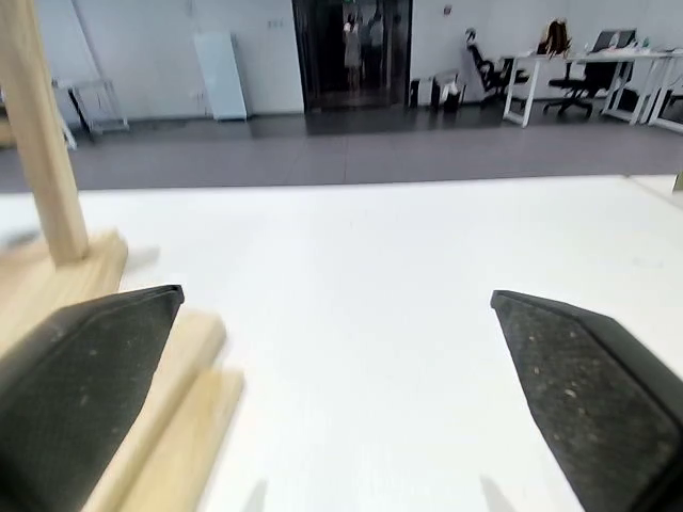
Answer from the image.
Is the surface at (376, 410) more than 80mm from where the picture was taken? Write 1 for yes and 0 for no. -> 1
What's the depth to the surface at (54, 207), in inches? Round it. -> 9in or so.
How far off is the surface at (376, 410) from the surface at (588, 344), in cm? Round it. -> It comes to 12cm.
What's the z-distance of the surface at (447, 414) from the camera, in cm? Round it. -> Maybe 16cm.
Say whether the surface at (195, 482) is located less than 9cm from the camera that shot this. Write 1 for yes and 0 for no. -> 0
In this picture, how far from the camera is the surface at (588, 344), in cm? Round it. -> I'd estimate 6cm.
